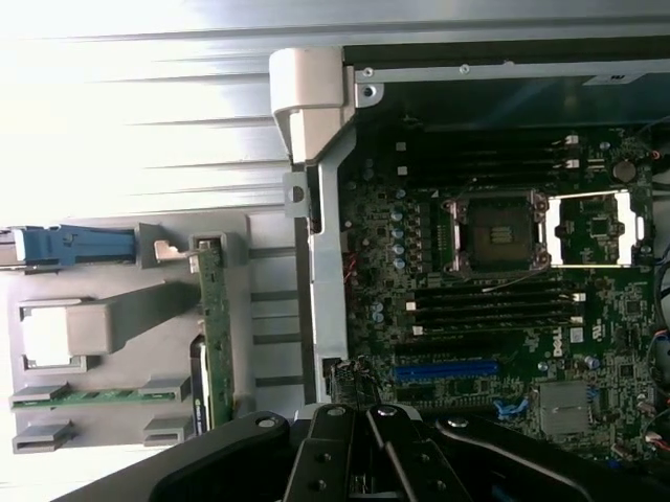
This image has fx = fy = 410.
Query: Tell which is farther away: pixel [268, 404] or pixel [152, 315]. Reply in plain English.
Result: Pixel [268, 404], I'd say.
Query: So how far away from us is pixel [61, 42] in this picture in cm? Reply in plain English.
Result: Approximately 36.7cm.
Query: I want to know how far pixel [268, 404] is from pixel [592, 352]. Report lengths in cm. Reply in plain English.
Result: My estimate is 29.9cm.
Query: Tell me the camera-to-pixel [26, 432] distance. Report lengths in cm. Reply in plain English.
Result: Roughly 35.4cm.
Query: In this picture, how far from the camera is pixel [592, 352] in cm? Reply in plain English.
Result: Looks like 37.1cm.
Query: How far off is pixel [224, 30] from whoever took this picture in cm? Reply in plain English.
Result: Approximately 36.9cm.
